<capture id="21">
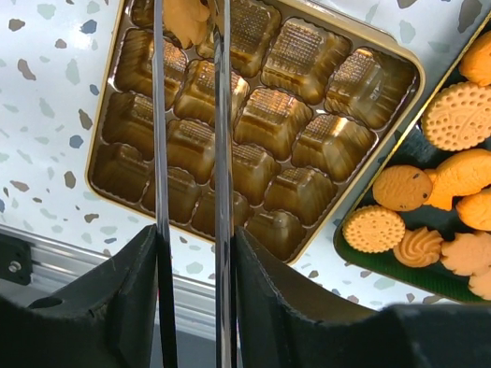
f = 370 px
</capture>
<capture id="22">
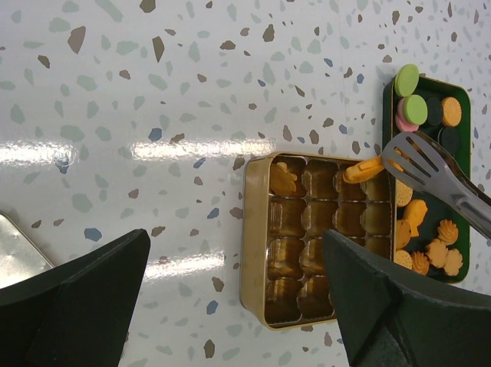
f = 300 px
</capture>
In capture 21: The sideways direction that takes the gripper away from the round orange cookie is left.
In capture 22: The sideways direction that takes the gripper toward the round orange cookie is right.
